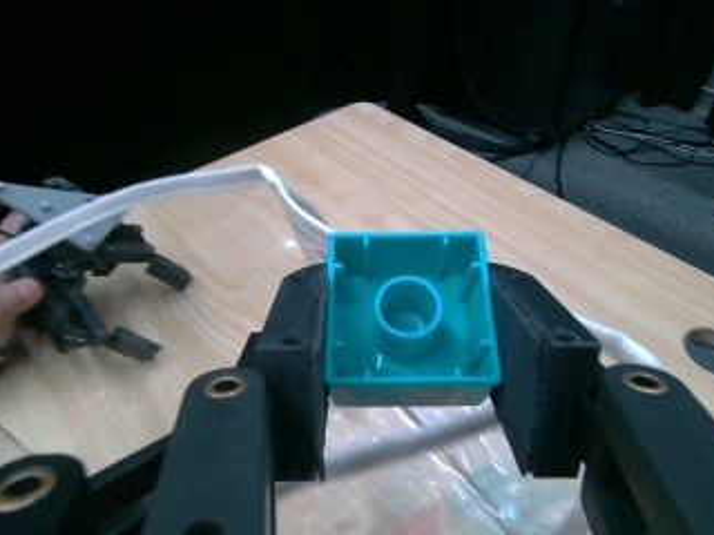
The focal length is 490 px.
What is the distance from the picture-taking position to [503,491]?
1.032 ft

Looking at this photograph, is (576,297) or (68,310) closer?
(68,310)

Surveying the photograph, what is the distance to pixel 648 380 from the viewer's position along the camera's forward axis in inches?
2.71

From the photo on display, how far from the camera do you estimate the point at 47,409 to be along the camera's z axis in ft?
1.244

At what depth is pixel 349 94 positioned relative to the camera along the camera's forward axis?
1706mm

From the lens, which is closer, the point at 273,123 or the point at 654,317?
the point at 654,317

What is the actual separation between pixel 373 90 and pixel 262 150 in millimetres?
1234

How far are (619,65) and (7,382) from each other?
6.450 feet

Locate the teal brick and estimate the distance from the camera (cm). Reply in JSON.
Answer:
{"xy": [409, 315], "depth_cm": 10.8}

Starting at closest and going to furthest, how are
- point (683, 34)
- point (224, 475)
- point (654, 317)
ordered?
1. point (224, 475)
2. point (654, 317)
3. point (683, 34)

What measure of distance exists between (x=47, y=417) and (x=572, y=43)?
1.587 meters

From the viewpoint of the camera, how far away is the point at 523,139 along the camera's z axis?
1743mm

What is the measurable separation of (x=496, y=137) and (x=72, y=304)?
1642 mm

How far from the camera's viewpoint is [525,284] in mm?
93

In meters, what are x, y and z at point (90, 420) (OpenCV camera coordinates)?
(-0.204, 0.117, 0.371)

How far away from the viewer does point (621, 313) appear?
42.0 cm

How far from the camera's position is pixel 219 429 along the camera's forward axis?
0.060 meters

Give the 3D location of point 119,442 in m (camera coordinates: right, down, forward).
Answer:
(-0.175, 0.129, 0.357)
